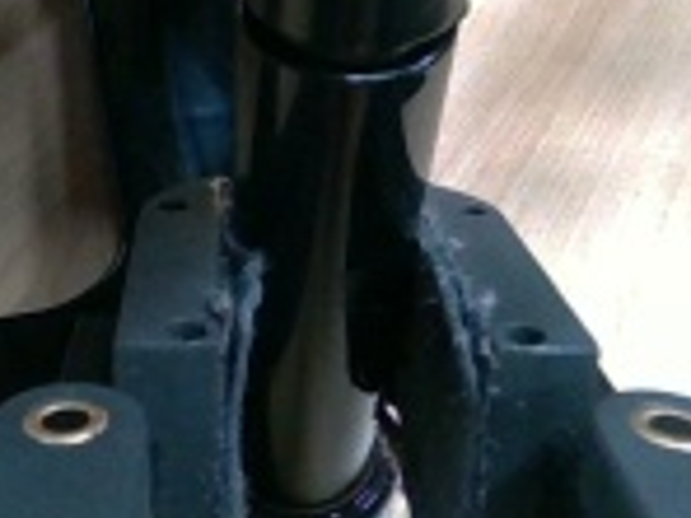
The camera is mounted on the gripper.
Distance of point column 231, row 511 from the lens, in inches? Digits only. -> 3.3
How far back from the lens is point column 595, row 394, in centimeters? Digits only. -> 7.9
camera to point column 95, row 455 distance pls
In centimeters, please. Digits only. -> 6.6
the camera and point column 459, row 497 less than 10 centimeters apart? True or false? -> True.
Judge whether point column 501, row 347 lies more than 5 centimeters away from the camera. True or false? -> True.
